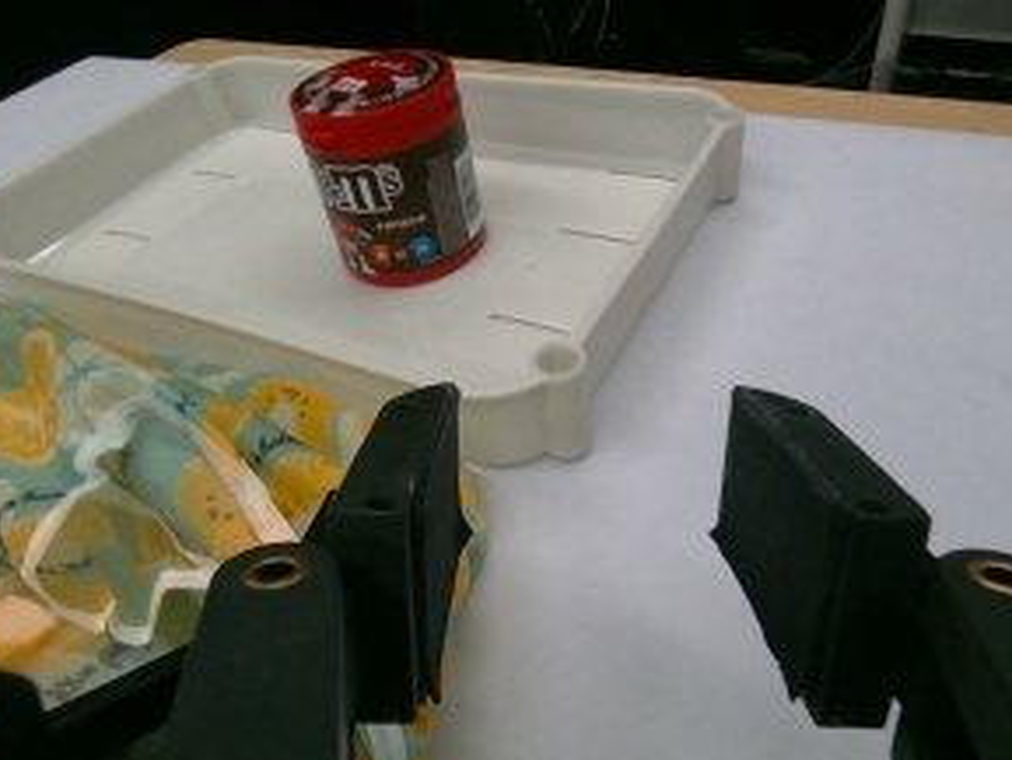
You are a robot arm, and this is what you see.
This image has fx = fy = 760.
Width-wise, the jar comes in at 6 centimeters.
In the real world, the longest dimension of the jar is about 9 centimeters.
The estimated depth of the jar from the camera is 28 centimeters.
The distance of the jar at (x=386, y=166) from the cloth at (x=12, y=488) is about 16 centimeters.
